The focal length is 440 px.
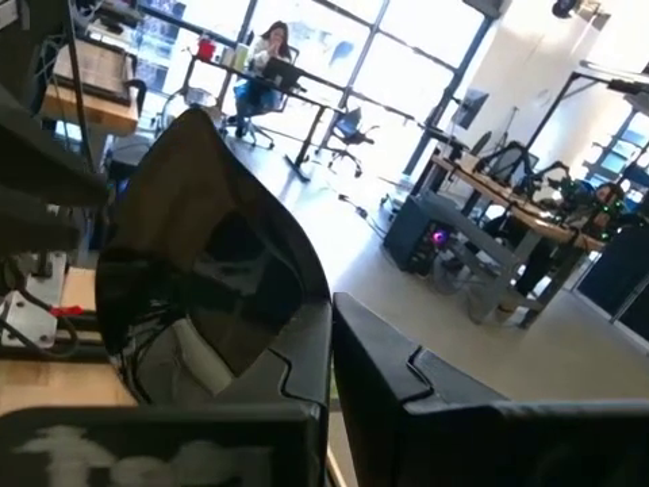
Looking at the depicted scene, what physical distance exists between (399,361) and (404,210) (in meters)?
3.660

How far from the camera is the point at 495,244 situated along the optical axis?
128.50 inches

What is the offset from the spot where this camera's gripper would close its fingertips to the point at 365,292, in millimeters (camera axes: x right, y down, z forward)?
(267, 310, 2860)

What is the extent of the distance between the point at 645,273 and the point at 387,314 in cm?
312.2

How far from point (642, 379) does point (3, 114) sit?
178.06 inches

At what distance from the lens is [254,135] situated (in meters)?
4.740

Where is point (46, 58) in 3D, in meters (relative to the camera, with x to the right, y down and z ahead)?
(-0.254, -0.169, 0.383)

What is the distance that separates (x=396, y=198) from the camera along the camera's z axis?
475.3cm

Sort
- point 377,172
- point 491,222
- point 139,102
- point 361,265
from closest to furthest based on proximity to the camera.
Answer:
point 139,102, point 361,265, point 491,222, point 377,172

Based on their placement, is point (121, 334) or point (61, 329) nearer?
point (121, 334)

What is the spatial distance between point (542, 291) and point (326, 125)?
273.6 centimetres

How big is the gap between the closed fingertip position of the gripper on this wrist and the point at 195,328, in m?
0.044

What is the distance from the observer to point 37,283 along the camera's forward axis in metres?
0.540

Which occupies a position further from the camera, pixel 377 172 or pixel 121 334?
pixel 377 172

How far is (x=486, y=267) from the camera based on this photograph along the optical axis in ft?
11.523

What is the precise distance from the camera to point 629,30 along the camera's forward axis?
445.1 cm

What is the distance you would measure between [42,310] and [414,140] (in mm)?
5019

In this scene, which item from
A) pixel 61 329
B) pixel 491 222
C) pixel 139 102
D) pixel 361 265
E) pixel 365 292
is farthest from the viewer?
pixel 491 222

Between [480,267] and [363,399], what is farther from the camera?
[480,267]

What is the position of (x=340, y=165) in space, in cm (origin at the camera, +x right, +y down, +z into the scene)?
(17.1, -89.4, 507.6)

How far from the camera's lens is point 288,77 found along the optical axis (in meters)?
4.056

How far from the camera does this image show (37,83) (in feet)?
1.247

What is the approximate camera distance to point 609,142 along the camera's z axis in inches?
169.89

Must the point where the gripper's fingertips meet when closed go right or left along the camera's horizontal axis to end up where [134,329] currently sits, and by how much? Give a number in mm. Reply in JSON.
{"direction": "left", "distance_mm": 63}

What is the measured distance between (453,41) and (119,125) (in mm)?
4450

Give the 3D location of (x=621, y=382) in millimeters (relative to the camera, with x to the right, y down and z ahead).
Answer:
(2224, 1040, 3422)

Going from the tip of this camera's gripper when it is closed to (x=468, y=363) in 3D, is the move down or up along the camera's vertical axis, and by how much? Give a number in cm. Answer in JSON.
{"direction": "down", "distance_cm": 70.4}
